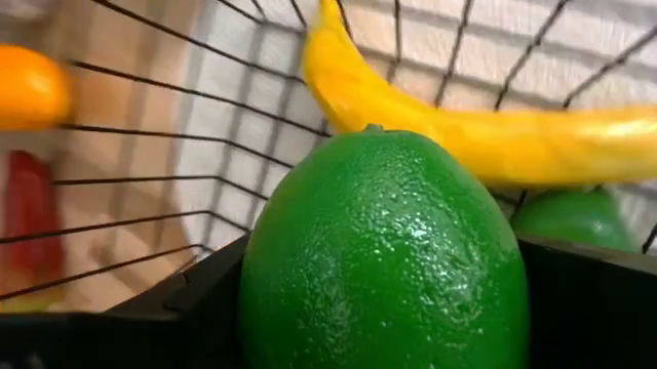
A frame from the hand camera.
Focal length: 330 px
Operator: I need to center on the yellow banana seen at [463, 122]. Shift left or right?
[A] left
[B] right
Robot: [B]
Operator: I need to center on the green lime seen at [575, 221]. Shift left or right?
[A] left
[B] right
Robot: [B]
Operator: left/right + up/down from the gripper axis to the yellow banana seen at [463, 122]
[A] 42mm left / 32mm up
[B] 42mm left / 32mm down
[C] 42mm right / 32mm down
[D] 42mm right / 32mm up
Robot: [D]
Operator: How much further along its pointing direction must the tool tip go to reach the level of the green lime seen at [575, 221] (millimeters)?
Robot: 20mm.
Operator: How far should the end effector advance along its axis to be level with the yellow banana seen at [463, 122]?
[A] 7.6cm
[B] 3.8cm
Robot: [B]
